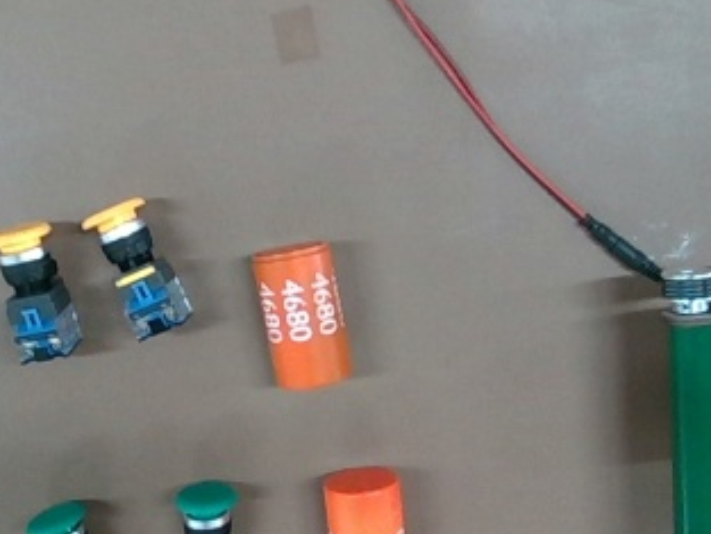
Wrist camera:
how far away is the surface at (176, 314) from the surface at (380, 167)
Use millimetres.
148 millimetres or so.
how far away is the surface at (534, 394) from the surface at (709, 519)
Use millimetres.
119 millimetres or so.
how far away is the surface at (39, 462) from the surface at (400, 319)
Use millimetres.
247 millimetres or so.
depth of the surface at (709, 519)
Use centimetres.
Approximately 48.5 centimetres.
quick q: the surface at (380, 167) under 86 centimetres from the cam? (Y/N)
Y
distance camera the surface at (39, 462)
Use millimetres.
Roughly 544 millimetres.
